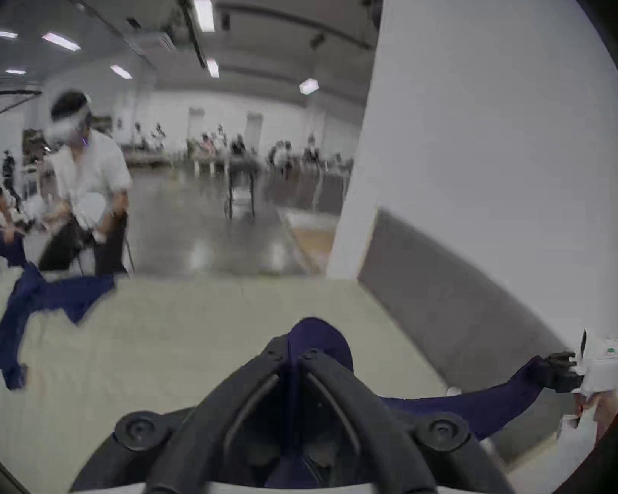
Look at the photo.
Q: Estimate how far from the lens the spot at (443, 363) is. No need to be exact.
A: 61 cm
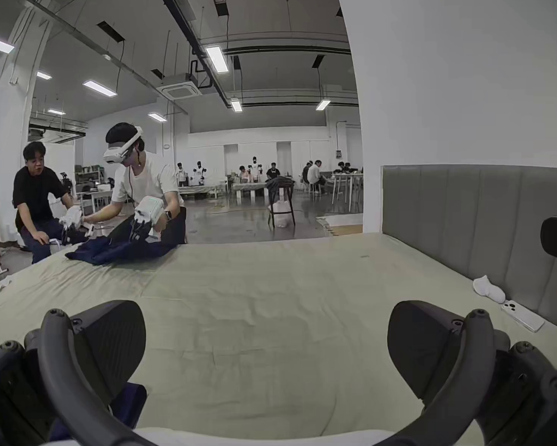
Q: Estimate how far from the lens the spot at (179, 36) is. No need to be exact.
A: 418 cm
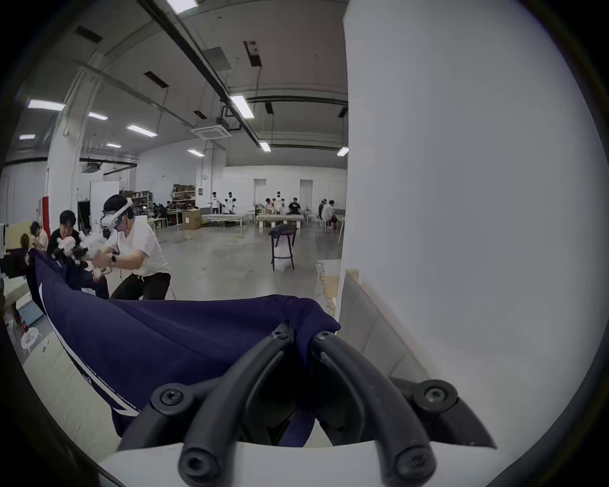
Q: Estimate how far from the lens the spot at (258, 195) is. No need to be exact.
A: 735 cm
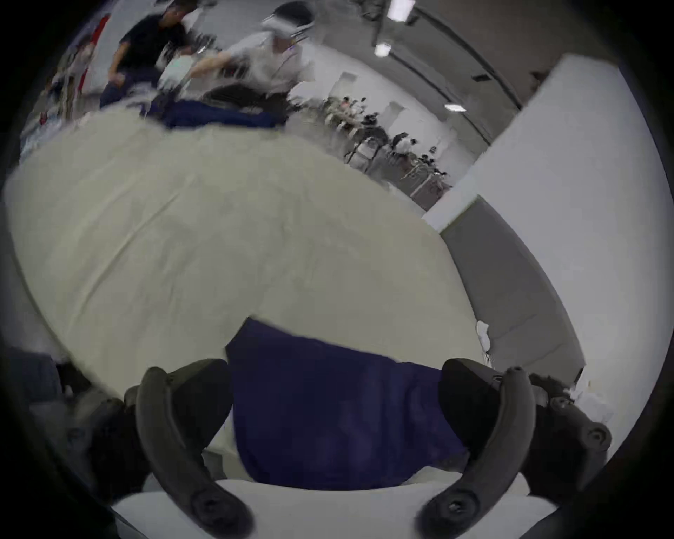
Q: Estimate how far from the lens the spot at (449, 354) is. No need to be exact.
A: 47 cm
